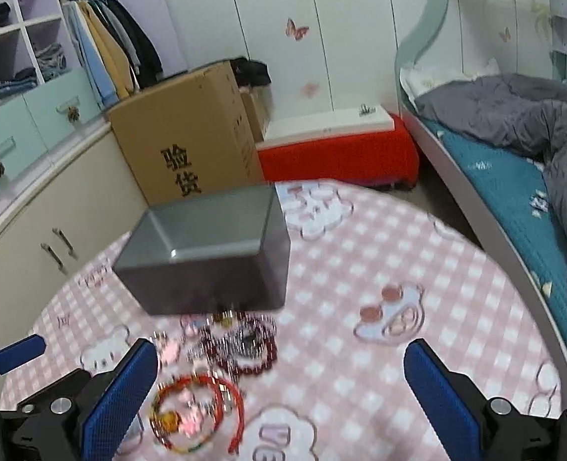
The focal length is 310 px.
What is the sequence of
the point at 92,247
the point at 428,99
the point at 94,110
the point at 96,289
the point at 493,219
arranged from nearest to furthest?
the point at 96,289 < the point at 493,219 < the point at 92,247 < the point at 94,110 < the point at 428,99

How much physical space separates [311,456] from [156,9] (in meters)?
1.815

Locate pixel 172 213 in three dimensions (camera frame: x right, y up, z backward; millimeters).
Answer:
(-116, 19, -309)

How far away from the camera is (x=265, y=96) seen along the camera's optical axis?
1.604 meters

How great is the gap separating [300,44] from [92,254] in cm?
138.6

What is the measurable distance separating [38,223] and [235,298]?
0.793m

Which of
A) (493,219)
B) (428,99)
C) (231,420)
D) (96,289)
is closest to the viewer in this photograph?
(231,420)

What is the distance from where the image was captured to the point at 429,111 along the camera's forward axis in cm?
118.6

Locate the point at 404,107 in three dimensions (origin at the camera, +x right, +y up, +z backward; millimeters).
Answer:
(643, 668, -1472)

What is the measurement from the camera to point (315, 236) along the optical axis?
313mm

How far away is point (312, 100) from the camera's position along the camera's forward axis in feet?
5.262

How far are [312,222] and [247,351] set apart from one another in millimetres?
160

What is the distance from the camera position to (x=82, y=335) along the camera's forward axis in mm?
275

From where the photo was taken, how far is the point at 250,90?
1350 millimetres

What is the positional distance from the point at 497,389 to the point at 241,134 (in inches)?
45.20

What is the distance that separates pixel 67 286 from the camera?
35.2cm

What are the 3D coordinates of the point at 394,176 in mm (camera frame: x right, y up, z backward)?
(560, 277, -1475)

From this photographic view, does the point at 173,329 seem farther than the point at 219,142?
No

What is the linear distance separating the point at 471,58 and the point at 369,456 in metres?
1.897

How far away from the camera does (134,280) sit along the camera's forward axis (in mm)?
244

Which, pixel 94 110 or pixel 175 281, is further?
pixel 94 110

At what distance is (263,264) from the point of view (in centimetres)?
22.1
